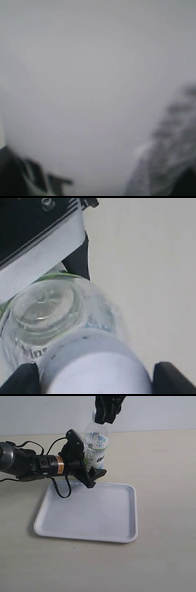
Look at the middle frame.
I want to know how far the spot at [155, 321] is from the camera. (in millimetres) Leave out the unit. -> 388
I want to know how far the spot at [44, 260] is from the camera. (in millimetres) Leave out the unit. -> 177
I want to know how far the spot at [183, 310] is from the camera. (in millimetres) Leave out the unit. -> 403
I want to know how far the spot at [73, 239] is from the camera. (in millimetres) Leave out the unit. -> 181
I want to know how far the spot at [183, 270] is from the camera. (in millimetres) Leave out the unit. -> 403
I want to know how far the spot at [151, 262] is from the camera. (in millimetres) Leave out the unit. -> 387
